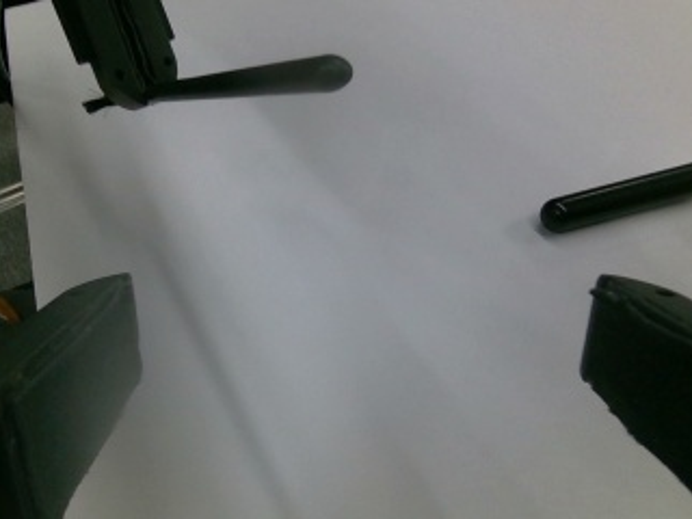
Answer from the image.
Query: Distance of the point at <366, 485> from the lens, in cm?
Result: 17.6cm
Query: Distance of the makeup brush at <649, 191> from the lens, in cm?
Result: 23.6cm
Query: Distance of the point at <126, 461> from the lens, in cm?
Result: 18.2cm
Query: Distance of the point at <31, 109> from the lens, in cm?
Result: 32.4cm
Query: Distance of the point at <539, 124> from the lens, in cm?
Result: 28.7cm
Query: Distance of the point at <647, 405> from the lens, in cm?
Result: 7.9cm
